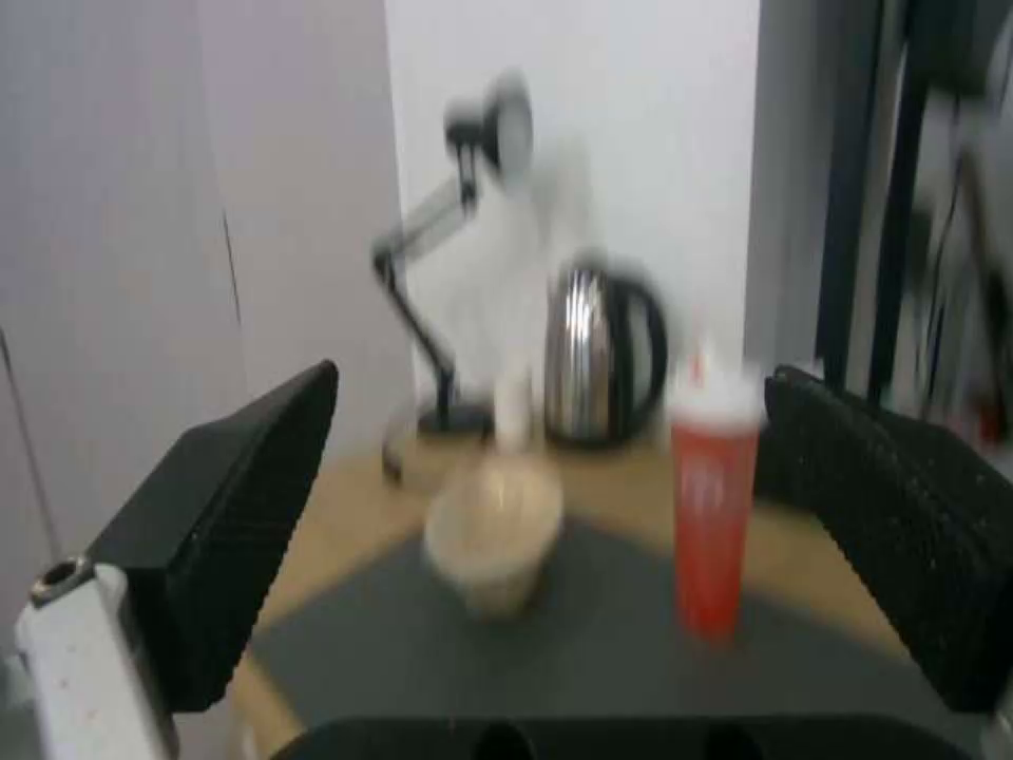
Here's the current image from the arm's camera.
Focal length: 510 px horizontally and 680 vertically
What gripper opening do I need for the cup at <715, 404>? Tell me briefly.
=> Around 6.7 cm across.
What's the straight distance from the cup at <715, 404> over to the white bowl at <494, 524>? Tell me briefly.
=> Straight line: 29.7 cm.
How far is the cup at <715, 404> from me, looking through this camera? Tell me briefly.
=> Around 44.0 cm.
